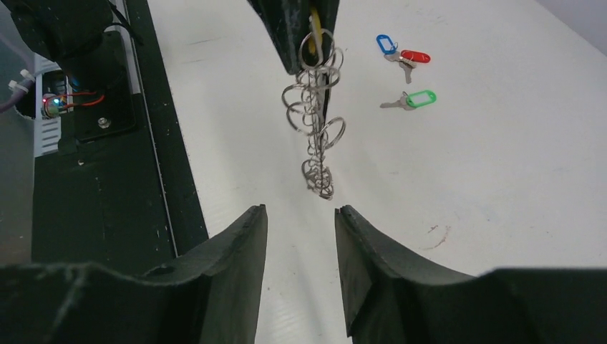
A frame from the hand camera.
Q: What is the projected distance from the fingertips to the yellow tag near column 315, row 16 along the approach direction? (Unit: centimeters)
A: 5.3 centimeters
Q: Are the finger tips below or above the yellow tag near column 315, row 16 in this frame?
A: below
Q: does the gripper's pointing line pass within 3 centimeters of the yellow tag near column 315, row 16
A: nope
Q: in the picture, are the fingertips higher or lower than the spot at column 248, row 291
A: higher
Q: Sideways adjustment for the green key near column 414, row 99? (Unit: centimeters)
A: 15.7 centimeters right
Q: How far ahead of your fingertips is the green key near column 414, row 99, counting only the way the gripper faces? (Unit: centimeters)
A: 27.7 centimeters
